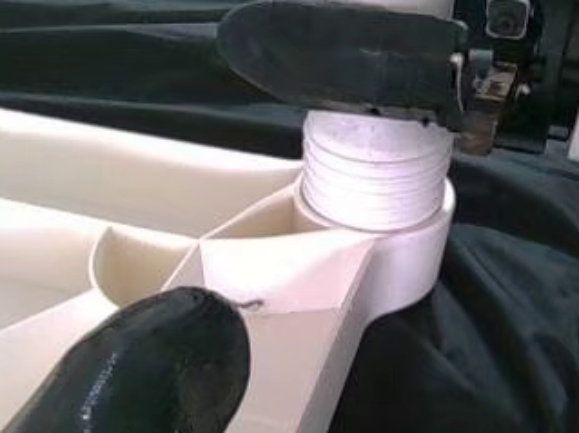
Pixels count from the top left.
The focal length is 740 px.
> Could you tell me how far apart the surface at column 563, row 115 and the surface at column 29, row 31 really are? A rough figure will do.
0.27 metres
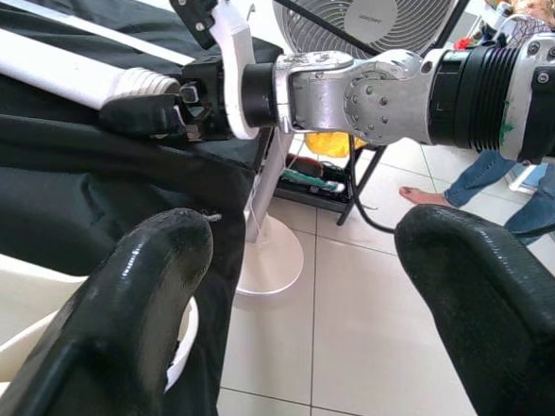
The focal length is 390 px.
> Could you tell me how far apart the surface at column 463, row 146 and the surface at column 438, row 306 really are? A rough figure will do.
0.17 metres
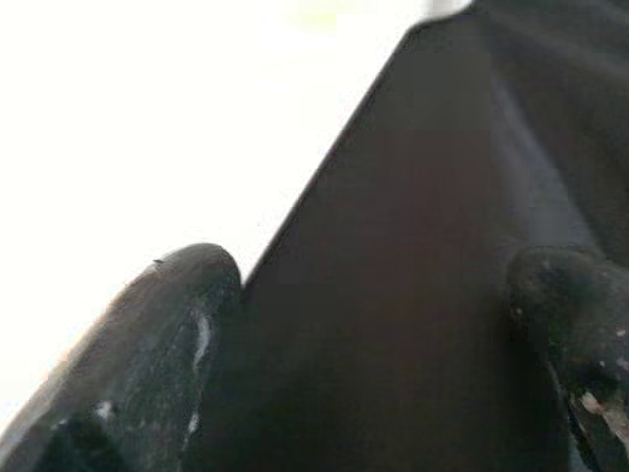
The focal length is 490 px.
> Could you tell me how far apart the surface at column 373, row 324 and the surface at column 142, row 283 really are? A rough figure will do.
0.05 metres
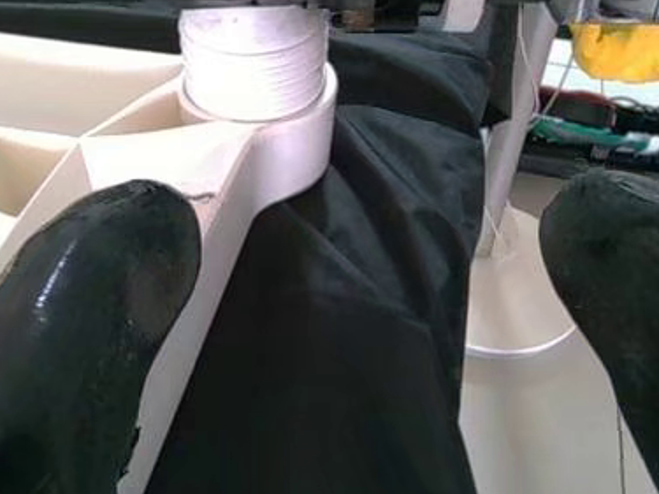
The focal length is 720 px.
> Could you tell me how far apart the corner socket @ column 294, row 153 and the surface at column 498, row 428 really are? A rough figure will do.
0.73 metres
